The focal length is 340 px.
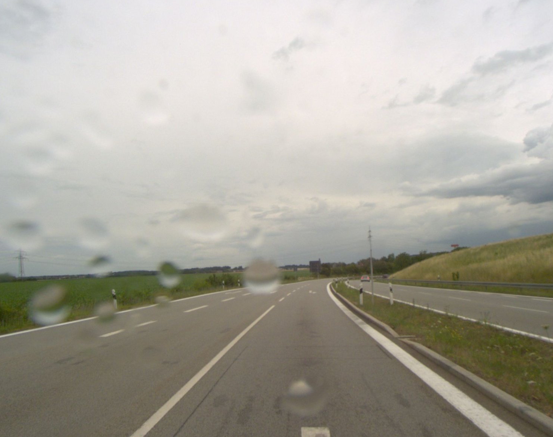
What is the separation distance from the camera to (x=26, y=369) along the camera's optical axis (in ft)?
20.1

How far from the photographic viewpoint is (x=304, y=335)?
8.74 metres

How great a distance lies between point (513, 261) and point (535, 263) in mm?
3345

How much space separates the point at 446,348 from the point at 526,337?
2641mm

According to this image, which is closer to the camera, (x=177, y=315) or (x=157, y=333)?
(x=157, y=333)

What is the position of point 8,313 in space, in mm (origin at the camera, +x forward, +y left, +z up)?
(13588, 10558, -3806)

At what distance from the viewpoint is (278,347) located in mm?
7327

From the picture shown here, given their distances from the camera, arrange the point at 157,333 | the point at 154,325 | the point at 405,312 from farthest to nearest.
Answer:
the point at 405,312, the point at 154,325, the point at 157,333

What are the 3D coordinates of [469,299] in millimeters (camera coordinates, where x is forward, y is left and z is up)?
(18792, -11275, -4679)

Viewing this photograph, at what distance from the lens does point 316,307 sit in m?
16.0

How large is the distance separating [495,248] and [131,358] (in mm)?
57587

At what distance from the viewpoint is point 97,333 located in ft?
33.0

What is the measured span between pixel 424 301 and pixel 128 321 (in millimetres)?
14693

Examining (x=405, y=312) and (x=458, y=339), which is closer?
(x=458, y=339)

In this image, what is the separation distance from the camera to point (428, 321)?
33.0ft

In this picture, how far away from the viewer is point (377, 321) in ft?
34.5

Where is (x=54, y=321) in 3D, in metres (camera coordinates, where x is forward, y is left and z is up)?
(13.49, 8.75, -4.10)

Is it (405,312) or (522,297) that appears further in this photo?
(522,297)

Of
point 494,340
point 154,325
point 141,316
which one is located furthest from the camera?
point 141,316

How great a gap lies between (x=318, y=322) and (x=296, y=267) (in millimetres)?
64840

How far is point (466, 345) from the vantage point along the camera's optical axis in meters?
7.14

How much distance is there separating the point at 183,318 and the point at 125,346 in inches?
195

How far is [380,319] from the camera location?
36.0 feet
